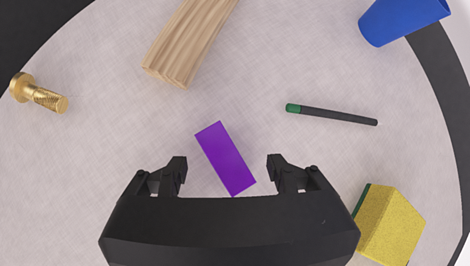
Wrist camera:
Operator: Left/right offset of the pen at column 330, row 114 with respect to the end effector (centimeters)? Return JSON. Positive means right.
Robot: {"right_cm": 9.1}
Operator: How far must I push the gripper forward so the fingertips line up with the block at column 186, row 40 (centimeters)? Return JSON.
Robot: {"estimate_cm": 5.3}
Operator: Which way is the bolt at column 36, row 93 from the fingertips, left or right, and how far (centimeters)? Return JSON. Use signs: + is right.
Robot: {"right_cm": -17.0}
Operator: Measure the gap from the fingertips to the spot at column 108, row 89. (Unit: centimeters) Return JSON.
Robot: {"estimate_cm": 11.8}
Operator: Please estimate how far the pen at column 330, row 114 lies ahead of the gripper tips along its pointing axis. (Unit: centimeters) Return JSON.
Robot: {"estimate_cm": 4.6}
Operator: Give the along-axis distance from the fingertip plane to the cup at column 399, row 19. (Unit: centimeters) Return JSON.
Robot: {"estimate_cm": 5.7}
